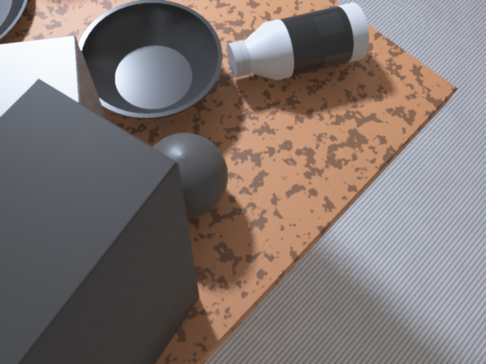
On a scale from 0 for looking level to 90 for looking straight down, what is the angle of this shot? 66 degrees
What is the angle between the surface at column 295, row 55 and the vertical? 36 degrees
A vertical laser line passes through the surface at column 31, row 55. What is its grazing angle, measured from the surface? 90 degrees
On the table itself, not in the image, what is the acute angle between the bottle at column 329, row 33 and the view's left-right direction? 18 degrees
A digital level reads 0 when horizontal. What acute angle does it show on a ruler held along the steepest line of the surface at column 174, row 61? 0 degrees
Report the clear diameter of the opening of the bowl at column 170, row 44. 116 millimetres
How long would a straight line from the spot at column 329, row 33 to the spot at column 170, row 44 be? 146 millimetres
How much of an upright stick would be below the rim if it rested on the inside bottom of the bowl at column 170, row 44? 30 millimetres
